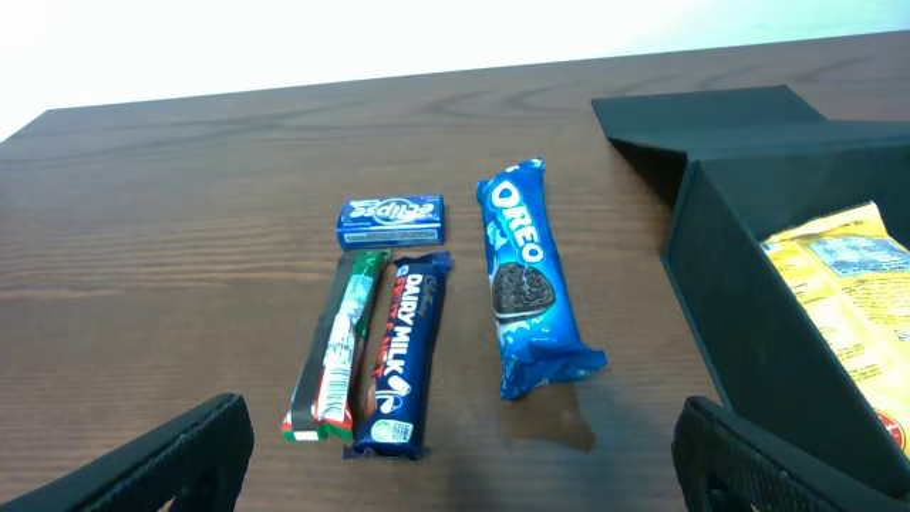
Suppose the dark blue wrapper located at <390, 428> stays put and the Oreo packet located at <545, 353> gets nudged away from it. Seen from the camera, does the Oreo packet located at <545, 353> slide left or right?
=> right
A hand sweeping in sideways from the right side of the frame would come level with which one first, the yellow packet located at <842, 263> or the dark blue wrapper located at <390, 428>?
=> the yellow packet
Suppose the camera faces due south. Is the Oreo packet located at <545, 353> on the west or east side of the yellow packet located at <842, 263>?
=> east
